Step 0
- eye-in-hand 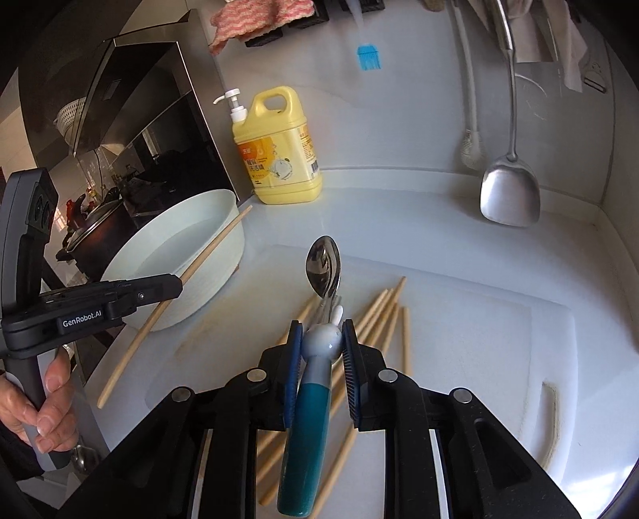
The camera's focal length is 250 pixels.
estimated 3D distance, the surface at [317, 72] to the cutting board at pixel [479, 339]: 17.6 in
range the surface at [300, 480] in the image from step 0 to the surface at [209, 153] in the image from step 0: 22.0 in
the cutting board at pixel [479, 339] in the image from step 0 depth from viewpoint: 6.7 in
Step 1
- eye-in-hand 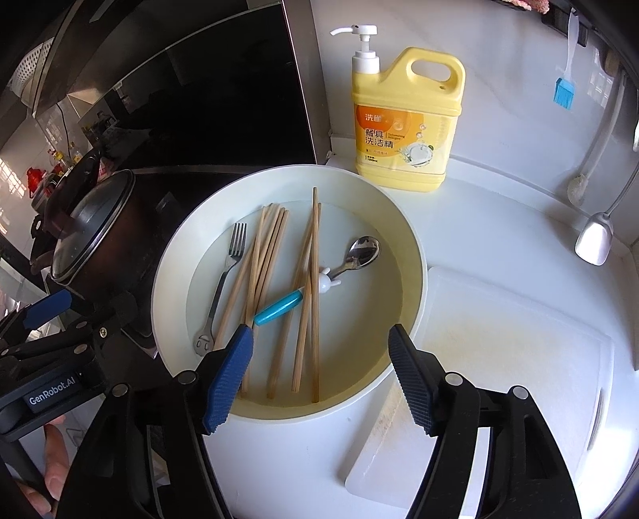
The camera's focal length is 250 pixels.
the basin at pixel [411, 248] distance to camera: 9.0 in
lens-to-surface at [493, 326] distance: 9.0 in
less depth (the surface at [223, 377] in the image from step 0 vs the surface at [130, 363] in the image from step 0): the surface at [223, 377] in the image from step 0
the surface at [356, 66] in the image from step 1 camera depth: 8.3 in
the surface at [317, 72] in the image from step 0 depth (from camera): 12.5 in
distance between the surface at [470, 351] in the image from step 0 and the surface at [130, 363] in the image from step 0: 16.0 in
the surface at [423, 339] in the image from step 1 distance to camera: 9.3 in
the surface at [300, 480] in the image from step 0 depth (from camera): 2.2 in
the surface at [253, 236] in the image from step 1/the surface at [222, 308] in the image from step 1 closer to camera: the surface at [222, 308] in the image from step 1
